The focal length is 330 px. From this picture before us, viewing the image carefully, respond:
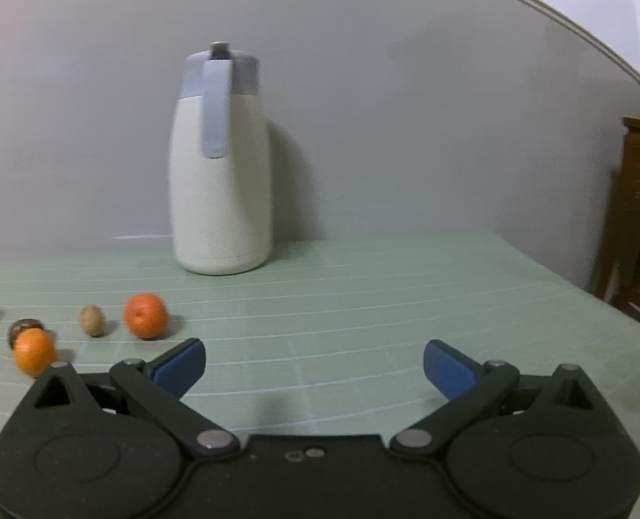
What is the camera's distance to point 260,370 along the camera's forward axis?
228 millimetres

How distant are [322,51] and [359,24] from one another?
0.253ft

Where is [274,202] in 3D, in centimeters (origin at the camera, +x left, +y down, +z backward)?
(6.7, -8.3, -48.4)

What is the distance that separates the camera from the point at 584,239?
26.55 inches

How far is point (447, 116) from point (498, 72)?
0.516ft

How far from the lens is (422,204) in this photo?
0.535 metres

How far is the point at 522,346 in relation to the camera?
10.01 inches

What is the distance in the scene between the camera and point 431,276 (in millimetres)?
397

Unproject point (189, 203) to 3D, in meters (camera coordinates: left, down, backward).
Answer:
(0.141, -0.061, -0.344)

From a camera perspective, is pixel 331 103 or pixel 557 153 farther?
pixel 557 153

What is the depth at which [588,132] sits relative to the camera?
0.573m

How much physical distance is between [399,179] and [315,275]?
232 millimetres

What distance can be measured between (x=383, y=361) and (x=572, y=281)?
30.46 inches

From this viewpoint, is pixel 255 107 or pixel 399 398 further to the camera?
pixel 255 107

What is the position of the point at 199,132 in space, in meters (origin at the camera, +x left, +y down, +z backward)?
(0.124, -0.132, -0.315)

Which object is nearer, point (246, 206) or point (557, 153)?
point (246, 206)

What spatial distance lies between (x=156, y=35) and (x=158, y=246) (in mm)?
320

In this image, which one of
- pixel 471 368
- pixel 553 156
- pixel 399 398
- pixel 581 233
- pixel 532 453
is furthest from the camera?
pixel 581 233

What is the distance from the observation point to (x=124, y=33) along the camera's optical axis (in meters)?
0.351

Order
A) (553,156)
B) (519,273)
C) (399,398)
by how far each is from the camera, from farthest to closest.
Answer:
1. (553,156)
2. (519,273)
3. (399,398)

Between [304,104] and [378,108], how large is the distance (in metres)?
0.112

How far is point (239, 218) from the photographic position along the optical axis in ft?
1.180

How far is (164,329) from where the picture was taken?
25.2 centimetres
